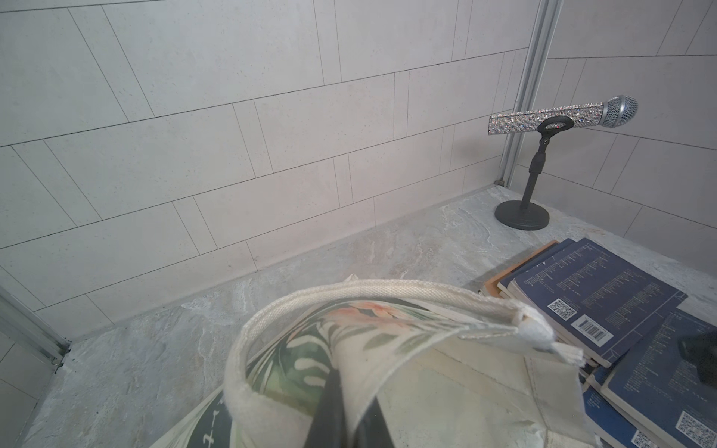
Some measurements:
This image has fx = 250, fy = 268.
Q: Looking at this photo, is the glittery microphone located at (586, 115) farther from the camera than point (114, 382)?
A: yes
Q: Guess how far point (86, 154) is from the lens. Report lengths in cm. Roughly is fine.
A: About 39 cm from the camera.
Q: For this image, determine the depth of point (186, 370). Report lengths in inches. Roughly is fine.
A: I'd say 16 in.
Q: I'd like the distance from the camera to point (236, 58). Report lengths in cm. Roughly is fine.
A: That's 41 cm.
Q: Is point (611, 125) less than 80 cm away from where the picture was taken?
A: yes
